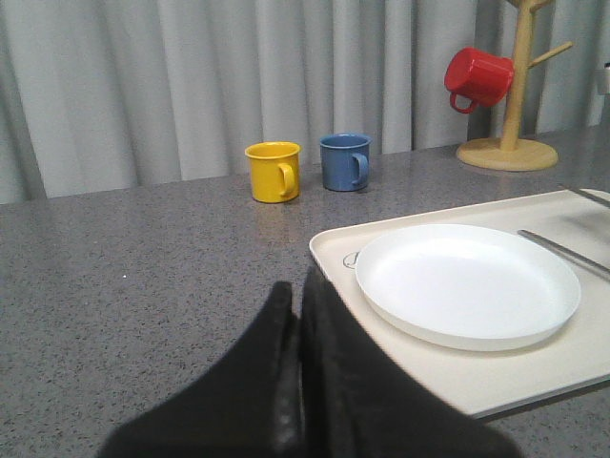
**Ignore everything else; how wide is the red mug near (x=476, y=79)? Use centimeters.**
9.5 cm

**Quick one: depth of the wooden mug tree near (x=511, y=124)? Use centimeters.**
74.4 cm

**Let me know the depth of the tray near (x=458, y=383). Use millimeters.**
317 mm

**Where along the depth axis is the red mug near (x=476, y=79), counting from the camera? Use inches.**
26.5 in

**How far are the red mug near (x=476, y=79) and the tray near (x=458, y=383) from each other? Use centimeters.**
48.7 cm

